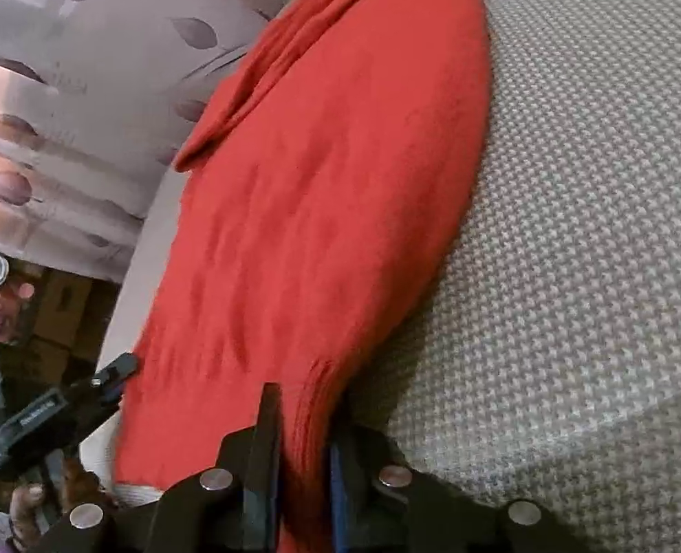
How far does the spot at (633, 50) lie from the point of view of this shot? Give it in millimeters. ~85 millimeters.
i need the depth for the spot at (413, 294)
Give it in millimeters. ~119 millimeters.
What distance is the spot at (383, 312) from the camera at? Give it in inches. ~4.5 inches.
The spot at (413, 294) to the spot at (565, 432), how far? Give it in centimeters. ~5.9 centimeters.
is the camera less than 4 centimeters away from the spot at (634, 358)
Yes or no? No.
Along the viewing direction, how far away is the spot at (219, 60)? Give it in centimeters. ~62.9 centimeters.
